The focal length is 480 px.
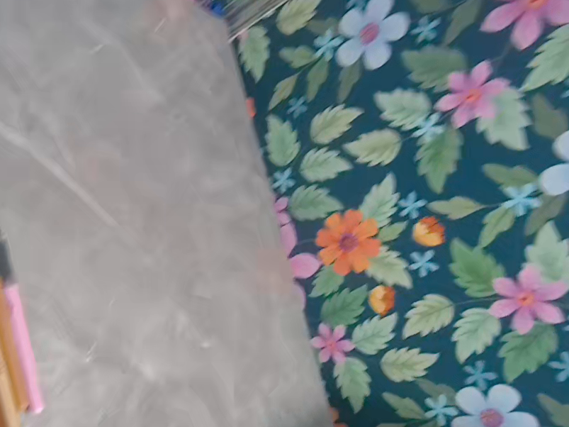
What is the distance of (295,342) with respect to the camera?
0.658 metres

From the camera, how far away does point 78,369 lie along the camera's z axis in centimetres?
30.9

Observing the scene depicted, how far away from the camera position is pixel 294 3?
805 mm

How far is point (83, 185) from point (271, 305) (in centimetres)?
31.5

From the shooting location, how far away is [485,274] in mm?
703

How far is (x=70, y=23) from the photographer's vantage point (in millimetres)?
432

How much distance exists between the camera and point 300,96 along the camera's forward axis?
79.7cm

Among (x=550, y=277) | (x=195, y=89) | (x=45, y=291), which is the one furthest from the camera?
(x=550, y=277)

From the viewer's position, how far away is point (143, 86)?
0.511 metres

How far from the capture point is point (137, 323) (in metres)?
0.383

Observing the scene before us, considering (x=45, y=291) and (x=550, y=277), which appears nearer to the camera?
(x=45, y=291)

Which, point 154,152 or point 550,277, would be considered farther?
point 550,277

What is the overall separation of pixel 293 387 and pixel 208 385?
19.1cm

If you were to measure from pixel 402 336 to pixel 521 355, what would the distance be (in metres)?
0.132

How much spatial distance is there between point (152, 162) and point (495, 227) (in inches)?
17.58

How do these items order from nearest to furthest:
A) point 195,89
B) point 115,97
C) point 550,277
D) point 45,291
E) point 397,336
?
point 45,291
point 115,97
point 195,89
point 550,277
point 397,336

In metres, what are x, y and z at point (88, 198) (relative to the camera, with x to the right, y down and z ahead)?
(-0.164, -0.014, 0.378)

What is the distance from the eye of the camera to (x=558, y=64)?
0.687m

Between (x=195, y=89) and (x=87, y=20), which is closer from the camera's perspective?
(x=87, y=20)

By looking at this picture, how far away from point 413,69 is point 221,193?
0.311m

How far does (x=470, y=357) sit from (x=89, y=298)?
54.0 cm

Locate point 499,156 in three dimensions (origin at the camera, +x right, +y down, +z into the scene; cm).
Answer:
(24.3, -5.6, 70.2)

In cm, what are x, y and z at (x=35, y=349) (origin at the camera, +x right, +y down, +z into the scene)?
(-16.6, 8.4, 28.1)
